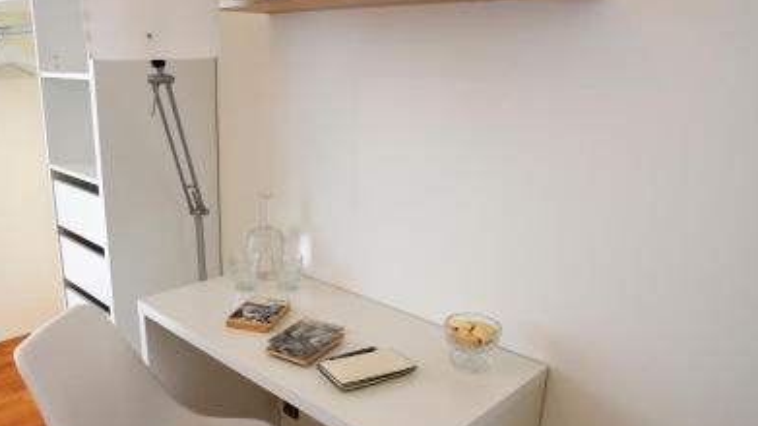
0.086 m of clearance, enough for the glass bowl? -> no
